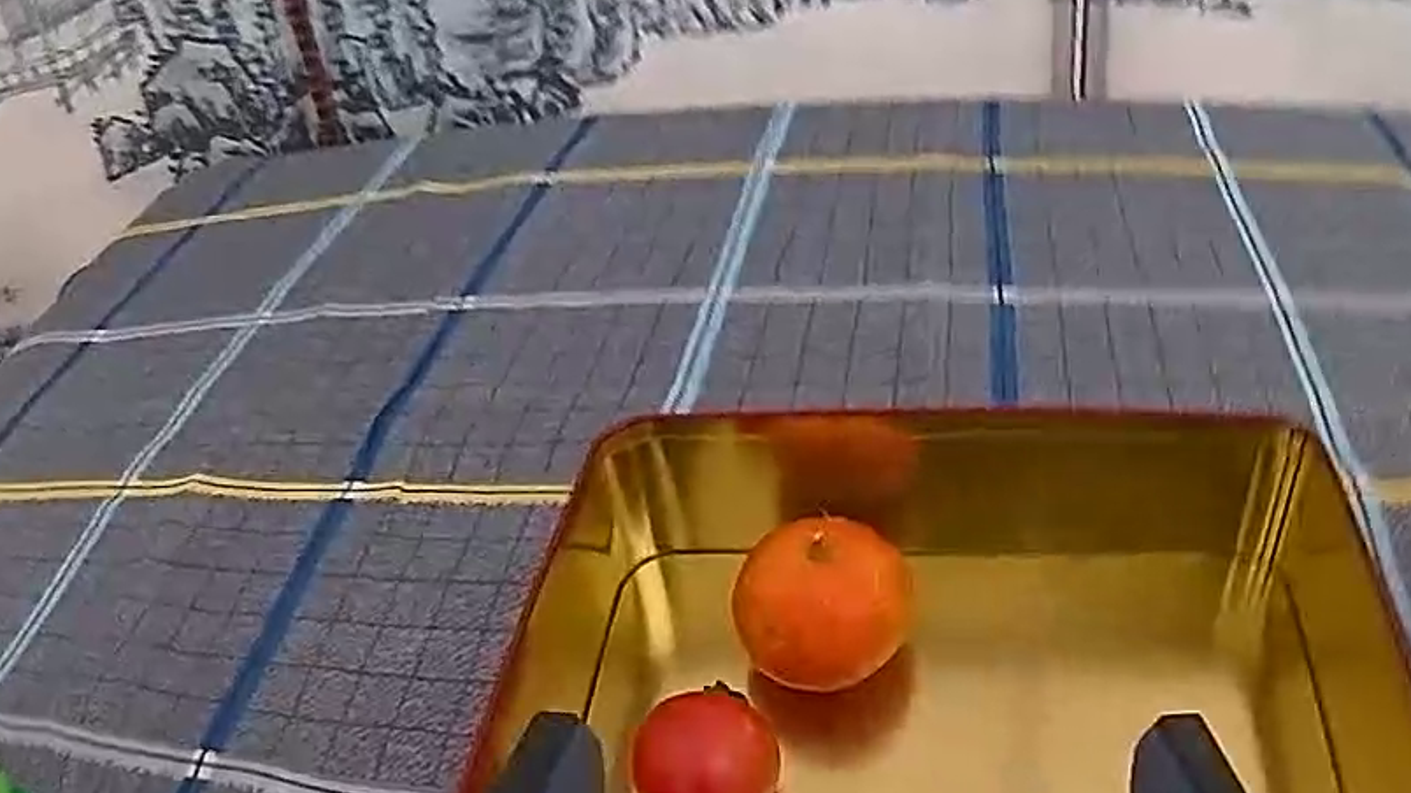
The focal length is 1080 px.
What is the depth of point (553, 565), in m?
0.221
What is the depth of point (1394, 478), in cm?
30.0
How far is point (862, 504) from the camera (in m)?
0.271
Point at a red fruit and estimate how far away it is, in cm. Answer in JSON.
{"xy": [708, 764], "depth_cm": 20.7}
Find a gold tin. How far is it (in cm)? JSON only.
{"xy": [1380, 669], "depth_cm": 20.0}
